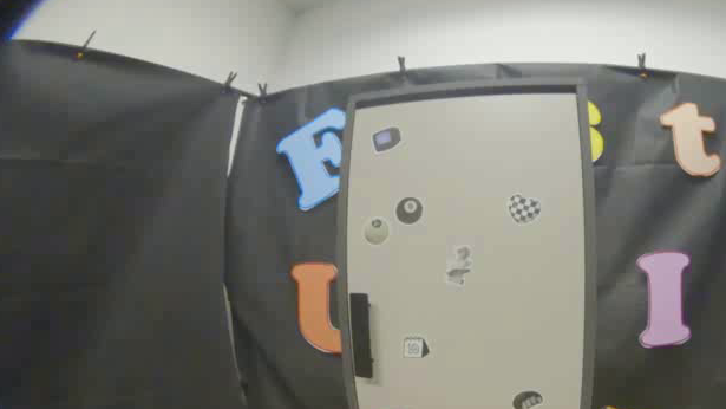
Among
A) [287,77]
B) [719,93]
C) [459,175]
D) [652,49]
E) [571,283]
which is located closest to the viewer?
[571,283]

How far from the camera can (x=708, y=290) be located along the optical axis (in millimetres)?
716

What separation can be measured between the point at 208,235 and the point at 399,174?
0.89m

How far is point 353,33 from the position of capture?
1665mm

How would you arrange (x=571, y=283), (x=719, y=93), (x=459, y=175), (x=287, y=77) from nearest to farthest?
(x=571, y=283), (x=459, y=175), (x=719, y=93), (x=287, y=77)

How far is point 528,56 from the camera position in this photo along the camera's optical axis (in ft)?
3.98

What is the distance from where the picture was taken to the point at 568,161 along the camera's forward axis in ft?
1.60

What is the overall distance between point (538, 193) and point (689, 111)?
34.70 inches

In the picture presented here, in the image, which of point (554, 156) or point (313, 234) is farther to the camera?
point (313, 234)

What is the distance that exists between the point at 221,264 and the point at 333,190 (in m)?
0.47

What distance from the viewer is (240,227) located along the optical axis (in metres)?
1.30

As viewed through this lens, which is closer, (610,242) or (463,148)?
(463,148)

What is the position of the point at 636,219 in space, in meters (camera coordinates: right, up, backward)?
(0.727, -0.018, -0.857)

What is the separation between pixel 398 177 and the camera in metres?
0.59

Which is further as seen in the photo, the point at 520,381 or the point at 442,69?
the point at 442,69

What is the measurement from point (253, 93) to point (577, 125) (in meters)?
1.34

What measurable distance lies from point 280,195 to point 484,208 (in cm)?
92.4

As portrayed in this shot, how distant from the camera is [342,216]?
62.4 centimetres

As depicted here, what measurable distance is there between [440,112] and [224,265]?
0.99 metres

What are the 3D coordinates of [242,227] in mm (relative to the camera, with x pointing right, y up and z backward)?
(-421, -71, -1299)

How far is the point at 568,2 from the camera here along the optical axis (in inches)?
49.66

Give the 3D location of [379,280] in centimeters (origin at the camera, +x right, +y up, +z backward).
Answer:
(2.3, -12.9, -57.1)

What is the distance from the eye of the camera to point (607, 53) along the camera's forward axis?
107.7cm
